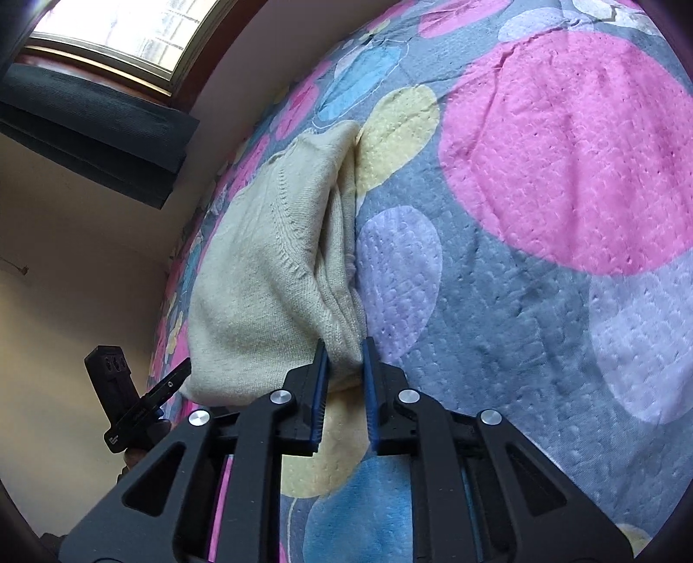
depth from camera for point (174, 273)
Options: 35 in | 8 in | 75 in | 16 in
35 in
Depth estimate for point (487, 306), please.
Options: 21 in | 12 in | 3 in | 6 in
3 in
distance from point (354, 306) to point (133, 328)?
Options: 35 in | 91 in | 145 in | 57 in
57 in
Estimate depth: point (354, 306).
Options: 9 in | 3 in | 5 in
5 in
